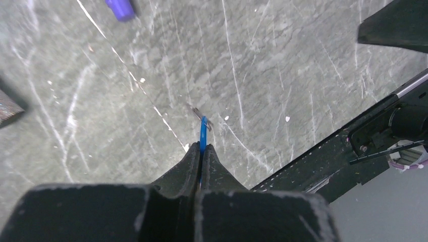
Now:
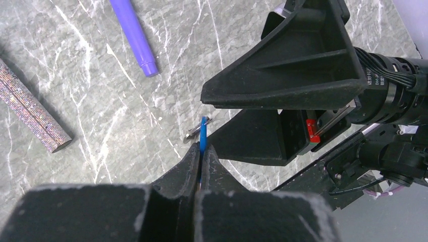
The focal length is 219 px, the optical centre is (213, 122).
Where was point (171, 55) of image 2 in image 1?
out of view
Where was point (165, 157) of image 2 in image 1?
[152, 129]
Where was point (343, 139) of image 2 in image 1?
[373, 104]
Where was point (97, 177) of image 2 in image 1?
[67, 157]
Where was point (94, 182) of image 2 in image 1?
[64, 164]
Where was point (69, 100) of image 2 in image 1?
[12, 56]
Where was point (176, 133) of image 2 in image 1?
[165, 99]
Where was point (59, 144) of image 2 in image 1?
[4, 118]
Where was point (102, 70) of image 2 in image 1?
[54, 12]
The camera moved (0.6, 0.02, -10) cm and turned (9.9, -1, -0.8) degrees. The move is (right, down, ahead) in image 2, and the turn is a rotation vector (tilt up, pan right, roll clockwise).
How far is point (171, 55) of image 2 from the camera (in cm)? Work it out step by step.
In image 1: out of view, so can't triangulate
Depth ≈ 43.5 cm
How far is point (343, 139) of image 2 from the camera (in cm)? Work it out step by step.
In image 1: (373, 104)
Lens distortion: small
Without the rotation = (373, 104) rotated by (-9.9, 1, 0.8) degrees = (379, 144)
Parallax in x = 379 − 343 = 36 px
Pixels from centre = 379 − 213 = 166 px
Depth = (focal length × move right − pixels from centre × move ahead) ÷ parallax = (219 × 0.6 − 166 × (-10)) ÷ 36 = (131.4 − (-1660)) ÷ 36 = 1791.4 ÷ 36 = 49.8 cm
